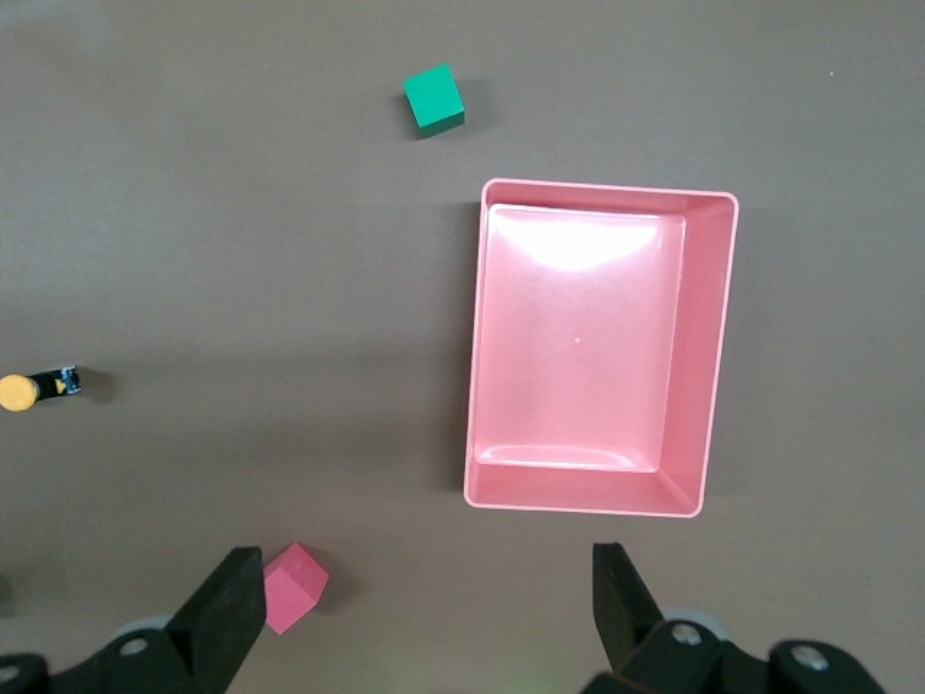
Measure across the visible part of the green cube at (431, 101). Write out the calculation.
Actual size ≈ 5.1 cm
Edges: (411, 109), (459, 91)
Size in the image = √((459 - 411)² + (109 - 91)²) = 51 px
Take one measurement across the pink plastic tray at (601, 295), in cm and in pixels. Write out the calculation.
Actual size ≈ 25.5 cm
Edges: (475, 342), (718, 357)
Size in the image = √((718 - 475)² + (357 - 342)²) = 243 px
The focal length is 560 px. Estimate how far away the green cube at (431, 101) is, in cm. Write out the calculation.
Depth = focal length · actual size / size in the image = 560 · 5.1 / 51 = 56.0 cm
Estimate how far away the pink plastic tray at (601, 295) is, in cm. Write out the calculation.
Depth = focal length · actual size / size in the image = 560 · 25.5 / 243 = 58.8 cm
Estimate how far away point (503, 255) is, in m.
0.629
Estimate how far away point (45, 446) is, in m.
0.667
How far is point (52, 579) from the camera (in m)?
0.692
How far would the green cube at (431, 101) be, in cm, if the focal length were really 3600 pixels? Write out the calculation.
Depth = focal length · actual size / size in the image = 3600 · 5.1 / 51 = 360.0 cm
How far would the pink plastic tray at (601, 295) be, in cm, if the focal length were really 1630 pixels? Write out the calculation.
Depth = focal length · actual size / size in the image = 1630 · 25.5 / 243 = 171.0 cm
